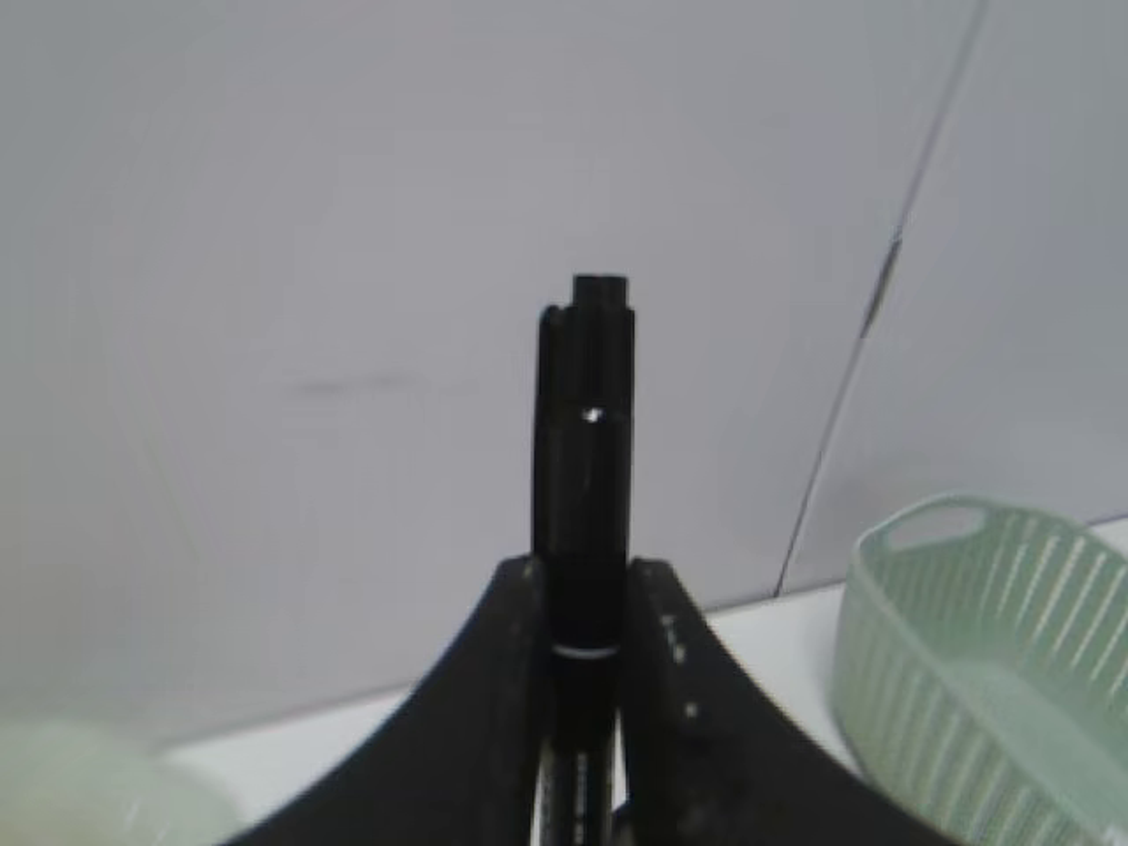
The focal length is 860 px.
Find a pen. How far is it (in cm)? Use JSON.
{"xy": [586, 353], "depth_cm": 10.5}
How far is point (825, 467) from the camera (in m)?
0.490
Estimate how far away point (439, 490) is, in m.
0.385
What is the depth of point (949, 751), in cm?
35.4
